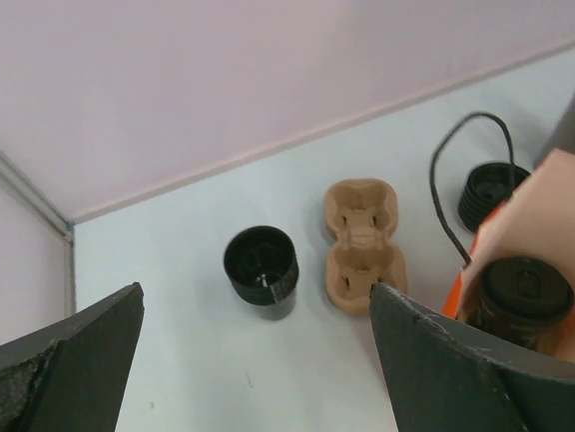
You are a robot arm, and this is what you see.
Which direction and how far sideways to align the fingertips with the black lidded takeout coffee cup located at column 525, row 298? Give it in m. Format: JSON Positive means right.
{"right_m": 0.281}
Forward gap along the gripper's pointing direction between gripper tips and the black lidded takeout coffee cup located at column 525, row 298? Give it in m. Format: JSON
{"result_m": 0.130}
